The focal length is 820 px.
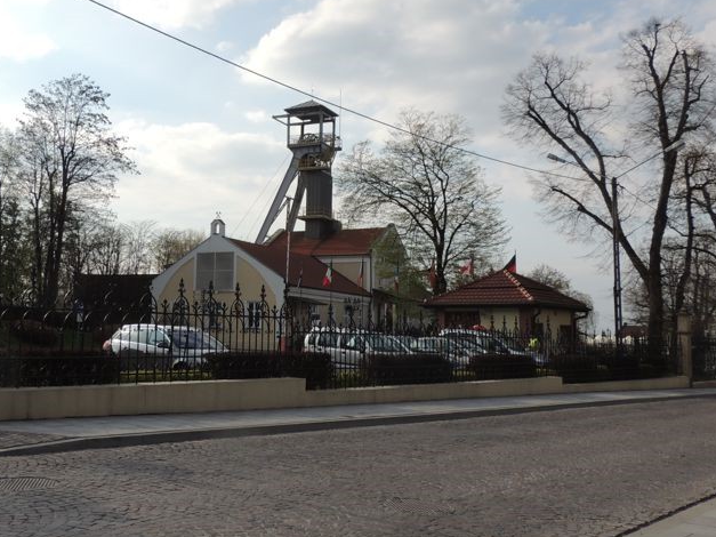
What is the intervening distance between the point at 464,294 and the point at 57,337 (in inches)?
1085

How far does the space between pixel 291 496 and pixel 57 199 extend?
36.5 metres

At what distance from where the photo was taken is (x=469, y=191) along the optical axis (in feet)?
152

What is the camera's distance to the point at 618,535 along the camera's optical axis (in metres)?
7.16

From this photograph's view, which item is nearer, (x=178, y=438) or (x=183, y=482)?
(x=183, y=482)

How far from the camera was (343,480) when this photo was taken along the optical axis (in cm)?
927

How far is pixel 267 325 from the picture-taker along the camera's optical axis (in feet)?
56.0

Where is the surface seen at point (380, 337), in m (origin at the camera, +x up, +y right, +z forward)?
(-1.70, 0.54, 20.55)

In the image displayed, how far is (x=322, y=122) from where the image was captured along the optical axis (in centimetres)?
7209

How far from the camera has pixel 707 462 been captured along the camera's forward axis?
12080mm

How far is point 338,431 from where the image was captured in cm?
1428

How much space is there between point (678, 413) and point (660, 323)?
1886 cm

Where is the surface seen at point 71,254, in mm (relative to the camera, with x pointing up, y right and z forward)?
(779, -15877, 44378)

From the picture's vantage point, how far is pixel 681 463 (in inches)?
466

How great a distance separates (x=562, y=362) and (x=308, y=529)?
2289cm

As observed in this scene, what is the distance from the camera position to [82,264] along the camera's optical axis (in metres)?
51.8

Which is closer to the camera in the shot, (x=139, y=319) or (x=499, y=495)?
(x=499, y=495)

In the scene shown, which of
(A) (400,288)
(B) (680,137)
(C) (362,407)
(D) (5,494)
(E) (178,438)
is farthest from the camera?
(A) (400,288)

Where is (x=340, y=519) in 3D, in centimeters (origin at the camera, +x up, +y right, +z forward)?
(-218, -16, 726)

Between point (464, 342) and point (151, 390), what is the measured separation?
37.9 ft

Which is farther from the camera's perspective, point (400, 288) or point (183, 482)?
point (400, 288)

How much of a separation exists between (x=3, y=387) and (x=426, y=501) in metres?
7.62

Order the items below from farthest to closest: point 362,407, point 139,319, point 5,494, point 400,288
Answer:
1. point 400,288
2. point 362,407
3. point 139,319
4. point 5,494
